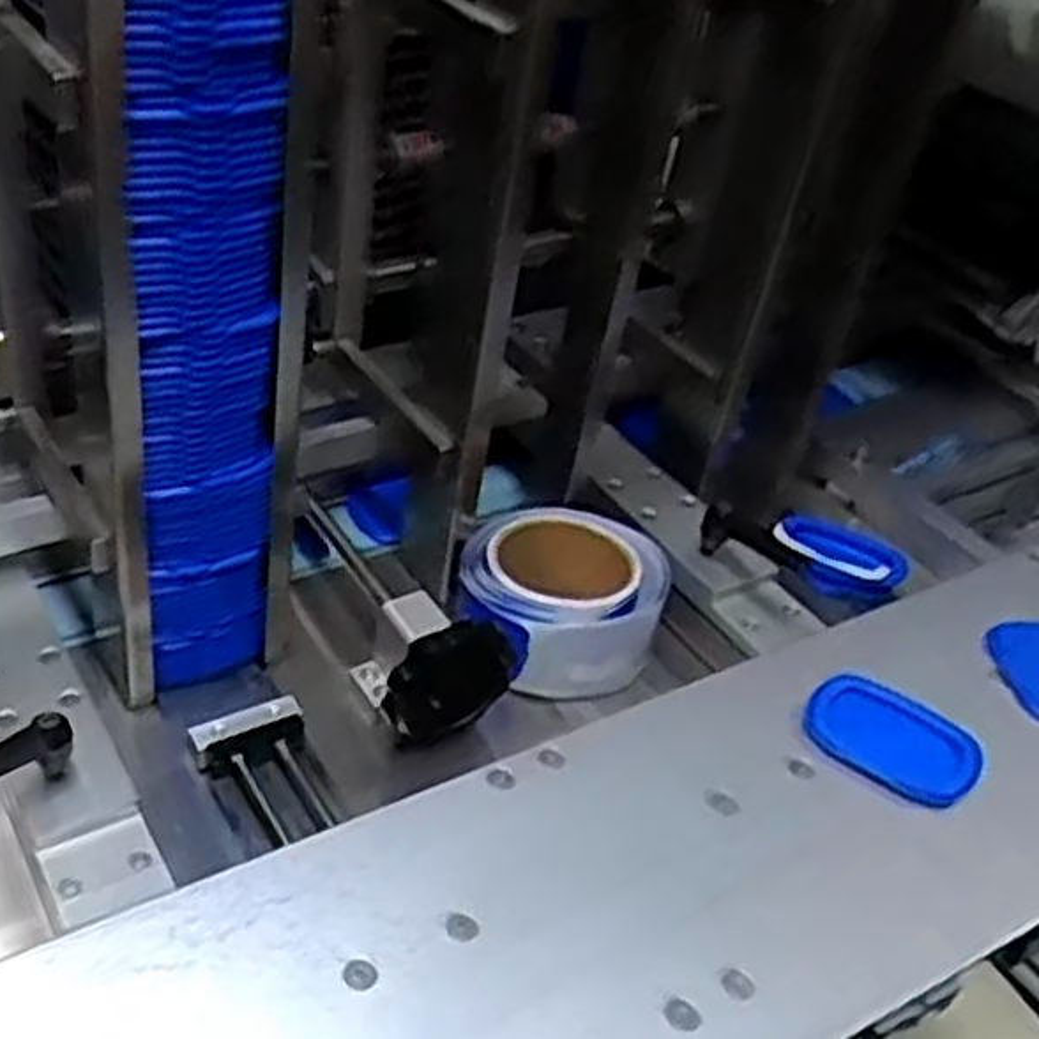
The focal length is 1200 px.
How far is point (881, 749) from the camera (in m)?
0.60
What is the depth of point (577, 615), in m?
0.67
